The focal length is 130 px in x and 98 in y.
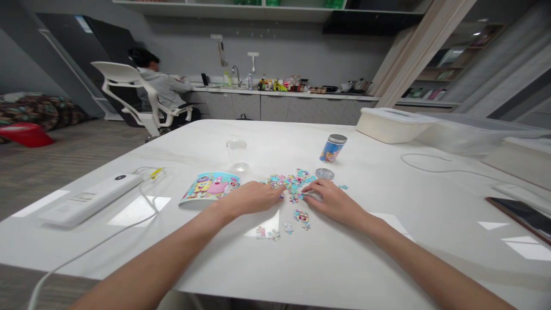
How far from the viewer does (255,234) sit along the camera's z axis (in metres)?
0.252

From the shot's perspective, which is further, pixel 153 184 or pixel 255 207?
pixel 153 184

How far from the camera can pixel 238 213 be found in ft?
0.723

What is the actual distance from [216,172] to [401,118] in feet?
2.563

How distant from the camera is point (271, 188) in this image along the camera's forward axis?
10.59 inches

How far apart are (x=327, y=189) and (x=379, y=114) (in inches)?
24.36

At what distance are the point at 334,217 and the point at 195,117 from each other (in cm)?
244.9

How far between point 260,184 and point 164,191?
10.23 inches

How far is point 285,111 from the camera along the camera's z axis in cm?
199.6

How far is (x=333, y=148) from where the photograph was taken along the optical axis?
17.08 inches

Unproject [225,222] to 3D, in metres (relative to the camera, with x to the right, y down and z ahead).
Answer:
(-0.075, 0.138, 0.210)

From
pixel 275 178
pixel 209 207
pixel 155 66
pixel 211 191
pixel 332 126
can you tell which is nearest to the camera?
pixel 209 207

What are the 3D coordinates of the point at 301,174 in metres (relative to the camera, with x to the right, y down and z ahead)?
(0.086, 0.077, 0.409)

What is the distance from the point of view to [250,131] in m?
0.641

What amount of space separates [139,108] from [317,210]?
2357 millimetres

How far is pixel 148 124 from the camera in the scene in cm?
158.2

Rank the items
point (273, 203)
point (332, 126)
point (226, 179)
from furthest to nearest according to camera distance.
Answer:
point (332, 126), point (226, 179), point (273, 203)

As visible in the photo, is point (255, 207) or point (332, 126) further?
point (332, 126)

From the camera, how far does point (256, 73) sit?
2.066 metres

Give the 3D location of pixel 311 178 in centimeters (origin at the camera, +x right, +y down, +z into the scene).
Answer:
(11.3, 8.8, 39.6)

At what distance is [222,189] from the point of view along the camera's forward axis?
1.006 ft

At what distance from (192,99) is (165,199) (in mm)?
2344
